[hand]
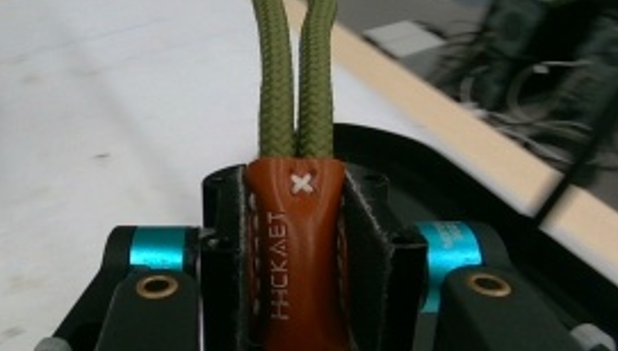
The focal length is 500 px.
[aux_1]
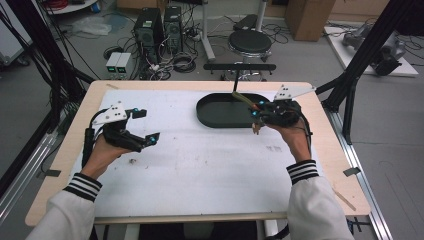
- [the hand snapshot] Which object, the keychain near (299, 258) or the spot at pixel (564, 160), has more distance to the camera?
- the spot at pixel (564, 160)
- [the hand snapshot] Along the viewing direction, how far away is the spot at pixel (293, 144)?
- 9.9 cm
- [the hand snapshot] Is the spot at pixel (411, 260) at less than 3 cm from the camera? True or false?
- false
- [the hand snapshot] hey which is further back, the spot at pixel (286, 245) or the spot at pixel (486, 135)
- the spot at pixel (486, 135)
